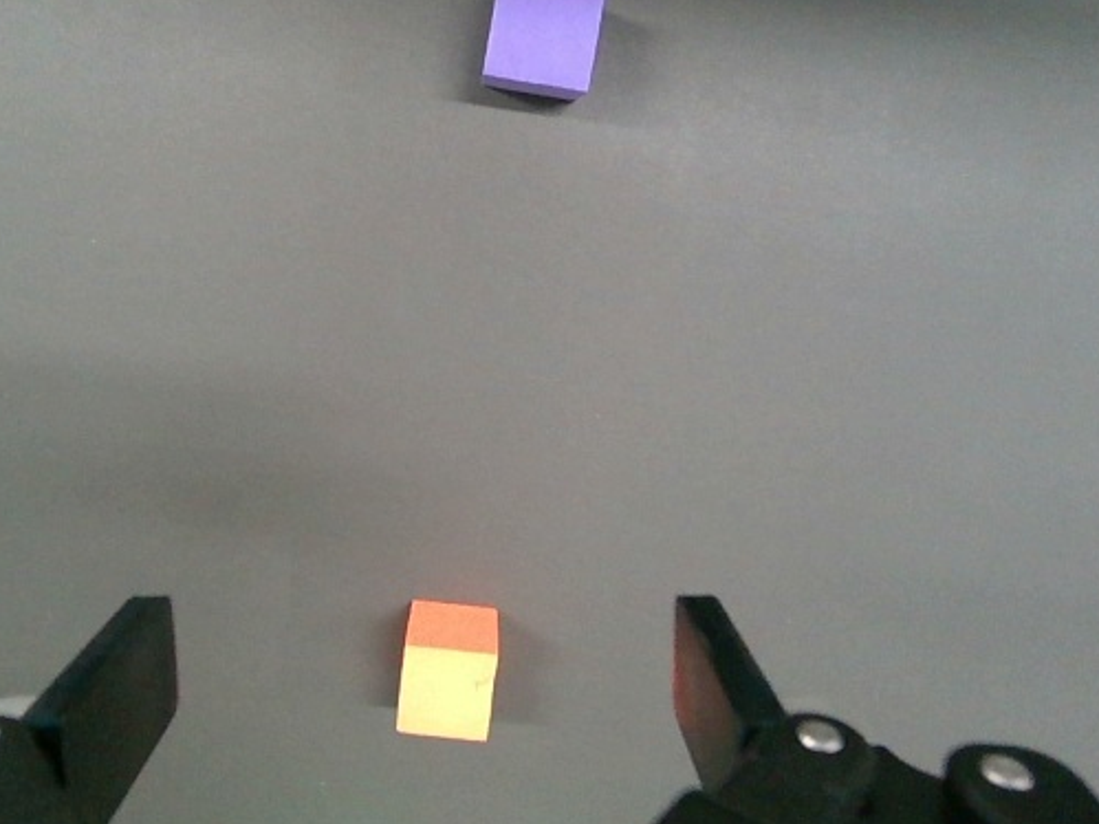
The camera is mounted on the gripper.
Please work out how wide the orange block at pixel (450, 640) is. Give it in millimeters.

58 millimeters

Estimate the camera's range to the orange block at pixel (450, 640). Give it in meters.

0.56 meters

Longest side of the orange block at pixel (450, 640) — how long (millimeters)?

85 millimeters

